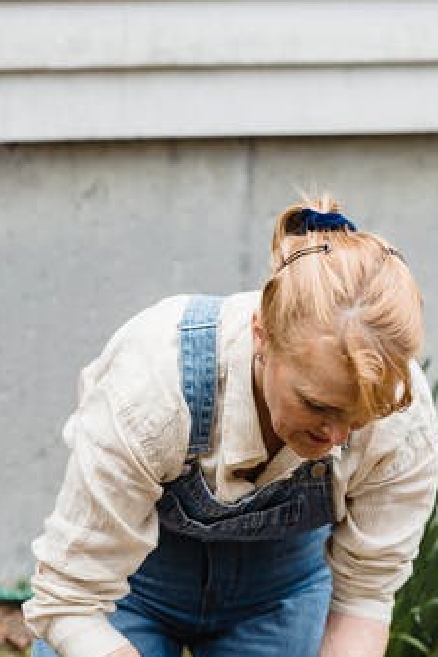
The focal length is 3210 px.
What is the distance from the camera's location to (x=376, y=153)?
764cm

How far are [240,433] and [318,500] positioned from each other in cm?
42

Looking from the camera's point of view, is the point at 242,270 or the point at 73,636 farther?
the point at 242,270

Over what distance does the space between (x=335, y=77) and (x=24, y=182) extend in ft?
2.53

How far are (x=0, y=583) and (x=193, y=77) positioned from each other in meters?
1.31

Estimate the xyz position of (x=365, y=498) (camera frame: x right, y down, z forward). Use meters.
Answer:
(0.24, 0.28, 5.23)

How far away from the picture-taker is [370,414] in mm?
4395

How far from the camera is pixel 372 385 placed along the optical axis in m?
4.30

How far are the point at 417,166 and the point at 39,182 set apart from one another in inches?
38.6

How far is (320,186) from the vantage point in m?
7.56

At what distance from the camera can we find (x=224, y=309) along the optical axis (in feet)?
16.5

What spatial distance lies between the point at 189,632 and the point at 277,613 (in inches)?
6.4

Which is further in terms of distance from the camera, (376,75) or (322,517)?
(376,75)

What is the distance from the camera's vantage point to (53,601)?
499cm

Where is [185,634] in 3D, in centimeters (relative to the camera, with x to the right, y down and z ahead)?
(-6, 56, 584)

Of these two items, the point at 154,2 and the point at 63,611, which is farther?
the point at 154,2

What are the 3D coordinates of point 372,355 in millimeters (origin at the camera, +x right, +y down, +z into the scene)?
(206, 36, 4289)

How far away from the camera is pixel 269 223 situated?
7.59m

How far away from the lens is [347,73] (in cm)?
744

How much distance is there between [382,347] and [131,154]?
122 inches

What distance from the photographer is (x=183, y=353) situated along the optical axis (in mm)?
4874
